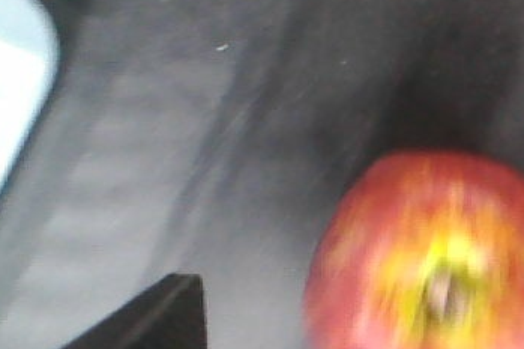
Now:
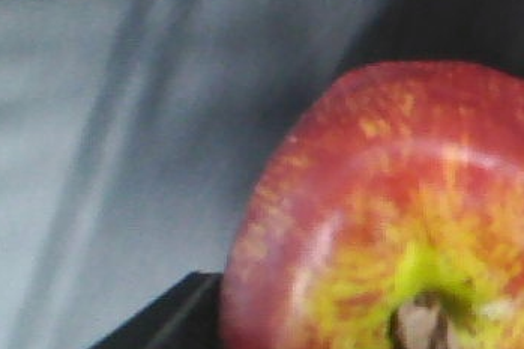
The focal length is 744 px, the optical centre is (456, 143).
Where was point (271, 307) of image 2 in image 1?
moved
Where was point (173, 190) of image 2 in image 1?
[238, 249]
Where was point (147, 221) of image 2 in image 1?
[218, 272]
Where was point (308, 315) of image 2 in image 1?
moved
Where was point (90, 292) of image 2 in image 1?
hidden
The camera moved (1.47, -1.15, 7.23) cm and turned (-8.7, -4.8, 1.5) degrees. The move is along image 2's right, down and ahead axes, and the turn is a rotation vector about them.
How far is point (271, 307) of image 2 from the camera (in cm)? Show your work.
Same point in image 1: it moved, so can't triangulate
Estimated depth ≈ 9.3 cm
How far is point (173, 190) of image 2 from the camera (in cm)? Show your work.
Same point in image 1: (238, 249)
Lens distortion: small
Without the rotation = (238, 249) rotated by (8.7, 4.8, -1.5) degrees = (307, 139)
Parallax in x = 307 - 173 = 134 px
Pixels from centre = 307 - 456 = -149 px
Depth = (focal length * move right - pixels from centre * move ahead) / parallax = (744 * 1.47 - (-149) * 7.23) / 134 = (1093.68 - (-1077.27)) / 134 = 2170.95 / 134 = 16.2 cm
